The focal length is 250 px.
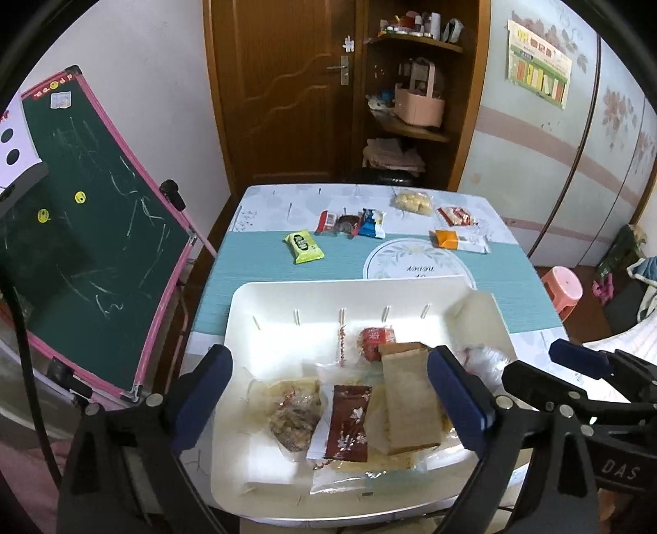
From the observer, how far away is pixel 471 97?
62.4 centimetres

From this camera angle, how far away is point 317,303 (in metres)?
0.307

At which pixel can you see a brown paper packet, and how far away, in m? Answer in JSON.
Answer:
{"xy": [411, 399], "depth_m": 0.226}

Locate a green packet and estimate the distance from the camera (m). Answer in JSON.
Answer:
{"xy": [304, 245], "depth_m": 0.419}

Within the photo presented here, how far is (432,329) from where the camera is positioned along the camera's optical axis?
13.03 inches

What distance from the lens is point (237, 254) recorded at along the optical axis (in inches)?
16.94

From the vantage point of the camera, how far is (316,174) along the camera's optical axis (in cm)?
159.0

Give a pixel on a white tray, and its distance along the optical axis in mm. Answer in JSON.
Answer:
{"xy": [263, 304], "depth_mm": 301}

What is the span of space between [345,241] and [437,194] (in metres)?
0.317

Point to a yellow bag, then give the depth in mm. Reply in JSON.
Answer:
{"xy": [413, 202], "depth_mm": 504}

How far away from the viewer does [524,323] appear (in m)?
0.330

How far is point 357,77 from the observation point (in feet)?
3.492

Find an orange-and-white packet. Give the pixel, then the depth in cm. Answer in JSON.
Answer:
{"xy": [460, 240], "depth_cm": 43.3}

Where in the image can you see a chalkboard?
(90, 247)

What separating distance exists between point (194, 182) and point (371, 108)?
1.003m

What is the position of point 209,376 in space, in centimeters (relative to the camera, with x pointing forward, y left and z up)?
(8.5, 4.6, -3.8)

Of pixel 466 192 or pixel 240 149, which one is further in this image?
pixel 240 149

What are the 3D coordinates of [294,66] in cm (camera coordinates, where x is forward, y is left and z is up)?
(102.8, 18.1, 117.8)

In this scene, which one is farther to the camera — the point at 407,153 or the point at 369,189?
the point at 407,153

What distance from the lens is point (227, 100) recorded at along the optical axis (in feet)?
3.784

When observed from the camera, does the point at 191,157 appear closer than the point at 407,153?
Yes

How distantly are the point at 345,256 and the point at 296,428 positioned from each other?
0.291m

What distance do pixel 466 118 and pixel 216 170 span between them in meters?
1.394
